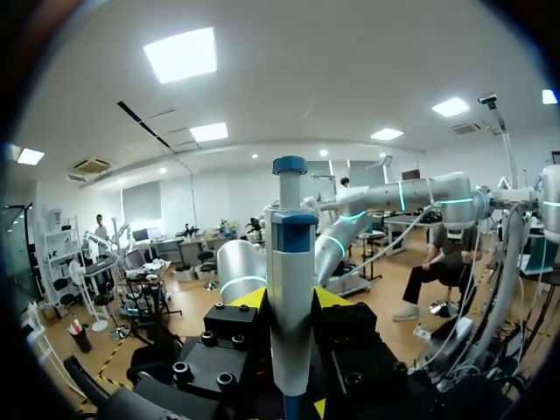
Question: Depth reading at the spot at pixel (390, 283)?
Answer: 2.27 meters

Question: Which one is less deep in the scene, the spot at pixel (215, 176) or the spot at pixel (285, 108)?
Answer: the spot at pixel (285, 108)

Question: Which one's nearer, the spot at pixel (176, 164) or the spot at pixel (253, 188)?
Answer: the spot at pixel (176, 164)

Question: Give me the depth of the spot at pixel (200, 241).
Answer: 3.72 meters

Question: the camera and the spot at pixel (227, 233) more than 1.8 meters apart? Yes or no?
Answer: yes

